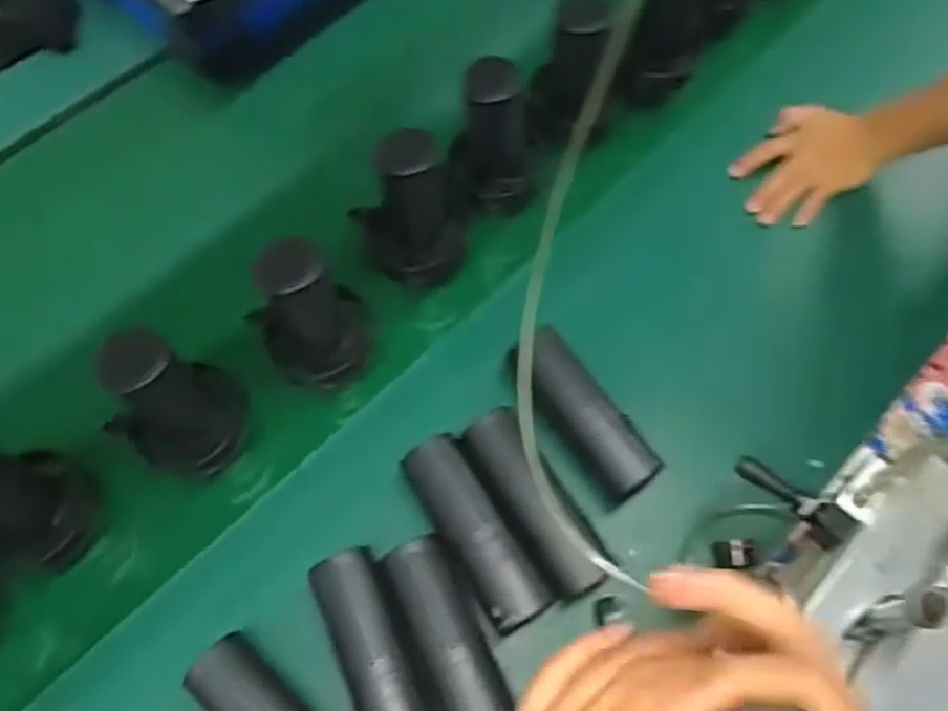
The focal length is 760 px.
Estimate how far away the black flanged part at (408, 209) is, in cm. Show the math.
Edge pixels: (409, 127), (410, 286)
True size ≈ 14.5 cm
Apparent size = √((410 - 409)² + (286 - 127)²) = 159 px
Depth = focal length × true size / apparent size = 760 × 14.5 / 159 = 69.3 cm
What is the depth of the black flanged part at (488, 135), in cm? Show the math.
Edge pixels: (485, 55), (507, 215)
True size ≈ 15.5 cm
Apparent size = √((507 - 485)² + (215 - 55)²) = 162 px
Depth = focal length × true size / apparent size = 760 × 15.5 / 162 = 72.7 cm
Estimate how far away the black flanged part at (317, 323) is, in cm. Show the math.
Edge pixels: (257, 257), (358, 376)
True size ≈ 13.3 cm
Apparent size = √((358 - 257)² + (376 - 257)²) = 156 px
Depth = focal length × true size / apparent size = 760 × 13.3 / 156 = 64.8 cm
